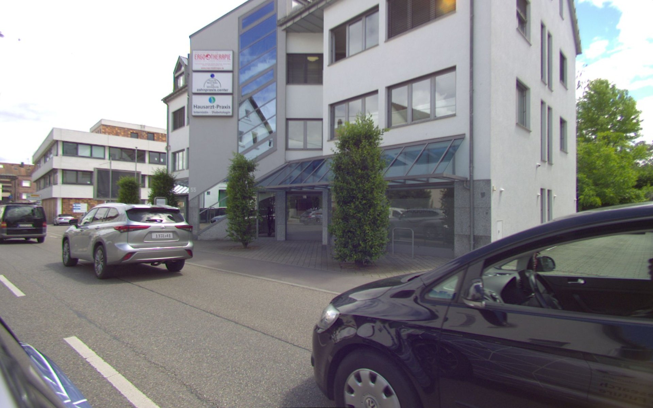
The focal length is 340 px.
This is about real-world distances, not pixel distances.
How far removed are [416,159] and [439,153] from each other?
89 centimetres

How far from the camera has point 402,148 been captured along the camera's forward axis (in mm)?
12170

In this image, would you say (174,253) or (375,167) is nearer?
(174,253)

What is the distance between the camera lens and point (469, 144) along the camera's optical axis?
1032 centimetres

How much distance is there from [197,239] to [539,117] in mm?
13589

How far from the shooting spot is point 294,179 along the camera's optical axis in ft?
54.6

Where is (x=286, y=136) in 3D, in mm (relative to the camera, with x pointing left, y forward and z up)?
(1770, 17076, 3233)

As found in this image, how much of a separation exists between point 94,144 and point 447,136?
50.4 metres

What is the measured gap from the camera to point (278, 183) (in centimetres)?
1708

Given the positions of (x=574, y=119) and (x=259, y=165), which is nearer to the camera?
(x=259, y=165)

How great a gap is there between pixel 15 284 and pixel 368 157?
8217 millimetres

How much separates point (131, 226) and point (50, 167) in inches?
2001

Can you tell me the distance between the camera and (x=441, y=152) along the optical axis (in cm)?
1086

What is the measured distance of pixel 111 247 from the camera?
7.19m

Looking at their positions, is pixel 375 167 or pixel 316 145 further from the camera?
pixel 316 145

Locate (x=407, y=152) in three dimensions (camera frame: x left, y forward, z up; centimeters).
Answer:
(-299, 1175, 169)

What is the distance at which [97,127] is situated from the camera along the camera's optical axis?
51.9 metres

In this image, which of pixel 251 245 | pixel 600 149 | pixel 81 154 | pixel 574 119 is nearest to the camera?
pixel 251 245

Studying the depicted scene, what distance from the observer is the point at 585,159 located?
83.0 ft

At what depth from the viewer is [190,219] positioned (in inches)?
315

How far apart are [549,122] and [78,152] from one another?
52.9 metres

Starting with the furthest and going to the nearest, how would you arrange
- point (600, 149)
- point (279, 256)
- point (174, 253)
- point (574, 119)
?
point (600, 149)
point (574, 119)
point (279, 256)
point (174, 253)

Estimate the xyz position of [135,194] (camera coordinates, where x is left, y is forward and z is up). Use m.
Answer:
(13.50, 24.62, 0.55)
